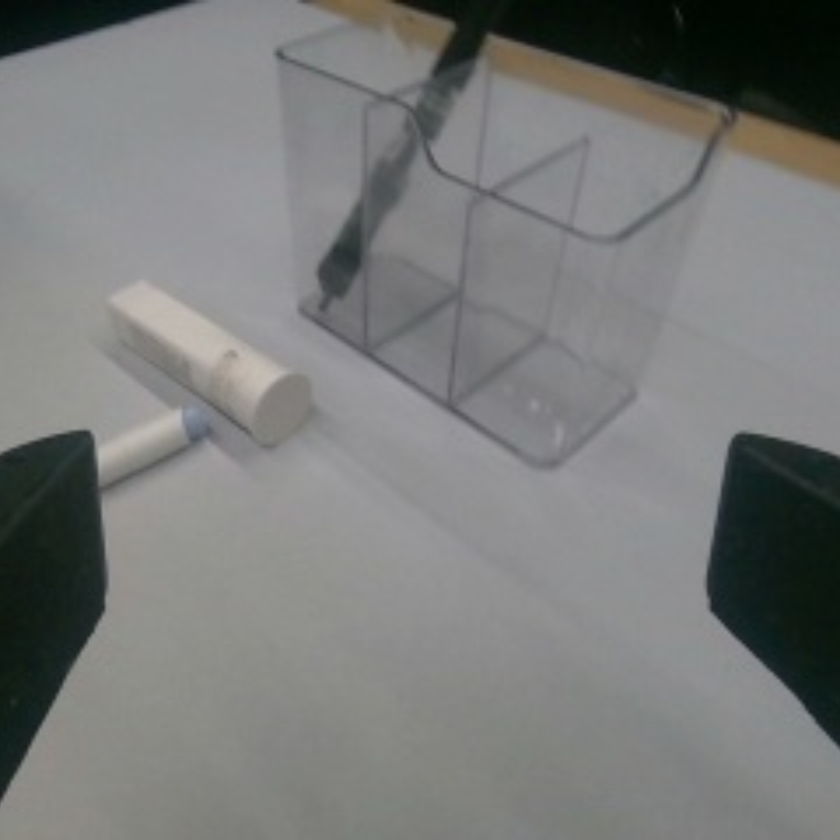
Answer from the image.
Prompt: With the wrist camera held in place, toward which side should the white tube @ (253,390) be moved to centre it horizontally in the image?
Response: right

Prompt: Given a maximum jaw aperture of 4.7 cm, is the white tube too wide to be grasped between the jaws? Yes or no?
Response: no

